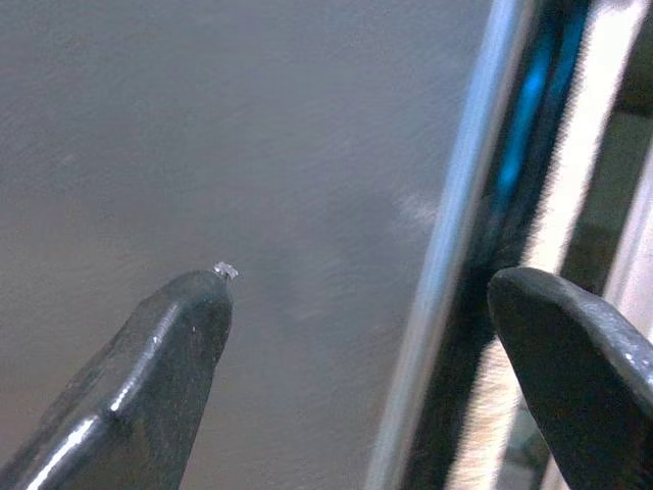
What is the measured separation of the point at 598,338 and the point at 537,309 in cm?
1.5

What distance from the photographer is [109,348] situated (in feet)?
0.21

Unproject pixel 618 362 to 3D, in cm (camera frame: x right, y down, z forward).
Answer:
(4.3, 1.7, 6.1)

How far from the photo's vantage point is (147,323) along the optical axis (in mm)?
69

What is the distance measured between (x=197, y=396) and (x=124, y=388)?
2.5 cm

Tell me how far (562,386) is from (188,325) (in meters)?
0.07

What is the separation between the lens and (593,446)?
6.5 cm

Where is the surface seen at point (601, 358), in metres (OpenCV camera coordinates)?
(0.042, 0.017, 0.064)

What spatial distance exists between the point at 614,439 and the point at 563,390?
1.1cm

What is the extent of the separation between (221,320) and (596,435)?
71mm

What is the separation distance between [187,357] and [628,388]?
0.07 m

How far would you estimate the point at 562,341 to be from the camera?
73mm

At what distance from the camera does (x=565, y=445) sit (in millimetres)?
71

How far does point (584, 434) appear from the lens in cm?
6.7

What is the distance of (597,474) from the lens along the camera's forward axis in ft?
0.21

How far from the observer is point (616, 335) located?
0.212 feet

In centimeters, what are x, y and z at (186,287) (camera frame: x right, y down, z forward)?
(-2.7, 0.8, 8.1)

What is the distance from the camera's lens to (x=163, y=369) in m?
0.06
